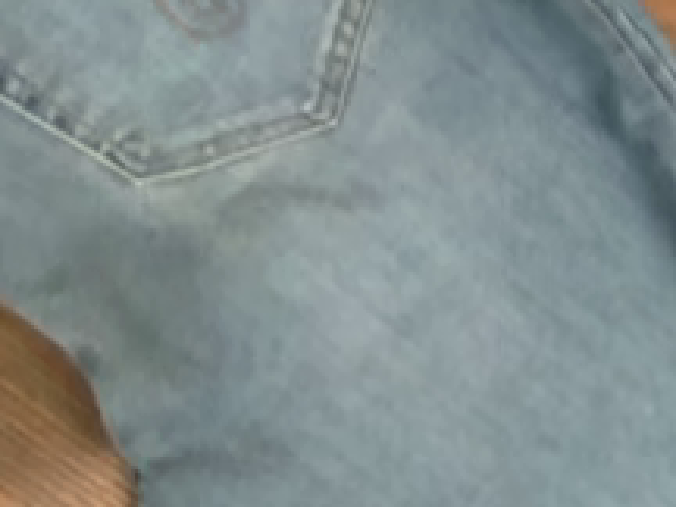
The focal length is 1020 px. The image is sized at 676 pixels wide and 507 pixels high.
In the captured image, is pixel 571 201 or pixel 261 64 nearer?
pixel 261 64

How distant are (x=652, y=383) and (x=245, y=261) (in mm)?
160

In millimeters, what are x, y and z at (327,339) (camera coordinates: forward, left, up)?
(344, 2, -28)

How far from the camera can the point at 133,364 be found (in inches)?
12.99

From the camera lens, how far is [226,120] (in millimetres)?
334

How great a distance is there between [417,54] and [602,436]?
0.509 feet

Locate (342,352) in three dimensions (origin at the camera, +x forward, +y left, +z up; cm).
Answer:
(34.6, -0.3, -3.3)

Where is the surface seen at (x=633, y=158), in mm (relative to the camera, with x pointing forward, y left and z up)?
(369, -111, 36)

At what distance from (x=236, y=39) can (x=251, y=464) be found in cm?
13.7

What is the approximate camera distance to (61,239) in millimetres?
324

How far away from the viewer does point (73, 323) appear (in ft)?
1.069

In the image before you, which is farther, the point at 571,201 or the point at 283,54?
the point at 571,201

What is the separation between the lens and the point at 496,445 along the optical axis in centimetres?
36.0

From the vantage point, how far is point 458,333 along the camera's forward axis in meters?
0.355

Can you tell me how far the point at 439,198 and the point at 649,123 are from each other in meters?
0.089

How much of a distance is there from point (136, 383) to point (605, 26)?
0.205m

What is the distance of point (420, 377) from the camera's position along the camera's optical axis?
35.3cm

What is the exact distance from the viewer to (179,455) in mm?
334

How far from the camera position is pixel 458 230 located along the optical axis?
35.4cm

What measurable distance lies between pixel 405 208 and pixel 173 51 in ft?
0.296
